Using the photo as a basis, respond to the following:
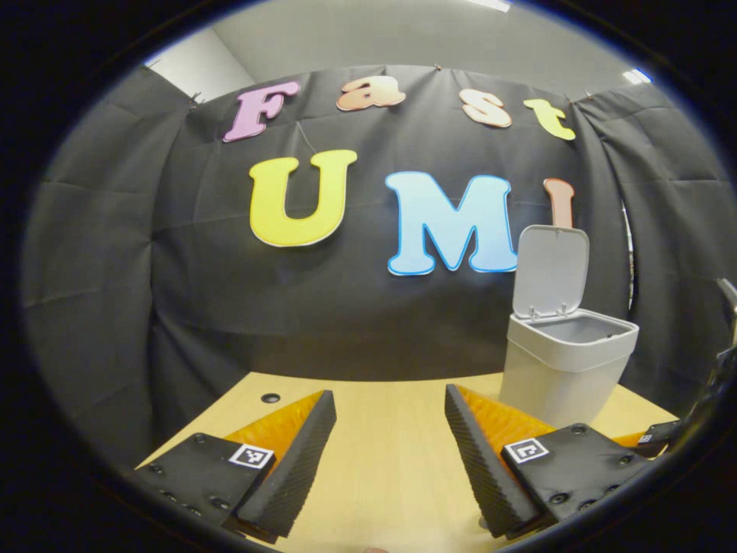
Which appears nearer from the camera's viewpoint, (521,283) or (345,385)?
(521,283)

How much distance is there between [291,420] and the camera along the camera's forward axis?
9.6 centimetres

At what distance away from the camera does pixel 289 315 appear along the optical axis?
69.0 cm

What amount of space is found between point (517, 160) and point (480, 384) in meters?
0.84

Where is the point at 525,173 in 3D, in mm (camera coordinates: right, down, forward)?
(520, -402, 637)

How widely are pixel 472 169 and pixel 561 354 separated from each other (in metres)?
0.64

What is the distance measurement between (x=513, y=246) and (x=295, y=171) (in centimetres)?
71.4

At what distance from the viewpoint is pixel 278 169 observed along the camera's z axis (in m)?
0.66

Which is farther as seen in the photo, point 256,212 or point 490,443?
point 256,212

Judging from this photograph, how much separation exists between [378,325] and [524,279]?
1.358 ft

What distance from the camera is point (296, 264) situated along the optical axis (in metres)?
0.68

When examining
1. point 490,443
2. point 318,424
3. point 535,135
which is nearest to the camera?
point 490,443

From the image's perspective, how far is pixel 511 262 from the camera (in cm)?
65.0

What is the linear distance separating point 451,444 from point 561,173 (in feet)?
3.41

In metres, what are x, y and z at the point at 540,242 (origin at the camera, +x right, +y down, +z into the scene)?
(0.360, -0.087, 0.424)

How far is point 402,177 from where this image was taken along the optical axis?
25.43 inches

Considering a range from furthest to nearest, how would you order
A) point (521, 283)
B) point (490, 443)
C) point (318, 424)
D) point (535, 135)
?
point (535, 135) → point (521, 283) → point (318, 424) → point (490, 443)

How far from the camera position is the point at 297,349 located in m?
0.70

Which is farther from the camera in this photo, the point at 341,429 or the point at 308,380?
the point at 308,380

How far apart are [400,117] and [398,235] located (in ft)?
1.53

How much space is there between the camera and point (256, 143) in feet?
2.19

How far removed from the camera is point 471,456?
0.07 metres

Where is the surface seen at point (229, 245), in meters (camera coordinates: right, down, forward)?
(-0.438, -0.114, 0.683)
